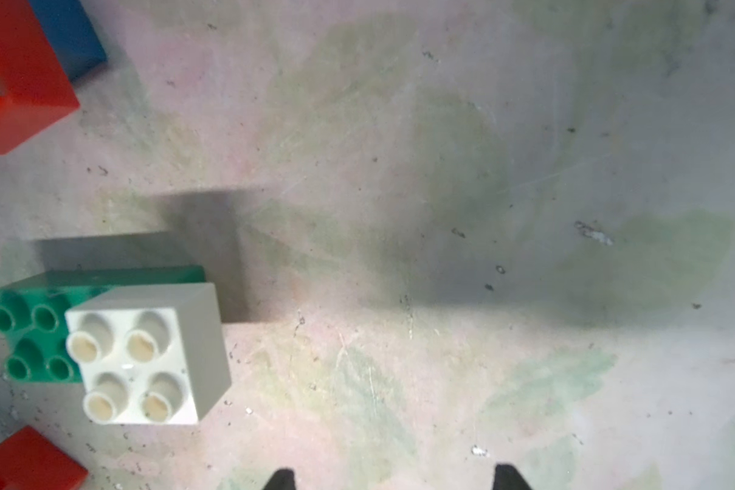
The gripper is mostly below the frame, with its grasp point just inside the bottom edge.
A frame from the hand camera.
The lateral and vertical move bringing the gripper in line with the white lego brick located at x=146, y=344 is 0.062 metres to the left and 0.019 metres up.
In the pointing direction, the distance still to close between the jaws and the white lego brick located at x=146, y=344 is 0.021 metres.
In camera coordinates, the green brick located at x=33, y=301 has a depth of 0.130 metres.
In the wrist camera view, aligning the jaws with the green brick located at x=33, y=301 takes a move of 0.112 metres to the left and 0.015 metres up.
